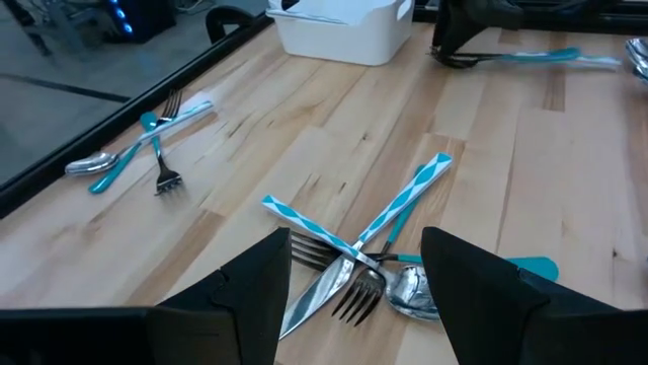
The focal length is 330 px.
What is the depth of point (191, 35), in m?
3.048
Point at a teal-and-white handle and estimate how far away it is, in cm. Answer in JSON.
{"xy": [439, 163], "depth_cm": 29.9}
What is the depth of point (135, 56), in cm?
288.4
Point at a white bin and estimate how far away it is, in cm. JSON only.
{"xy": [347, 30], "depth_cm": 44.4}
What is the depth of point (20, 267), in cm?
28.9
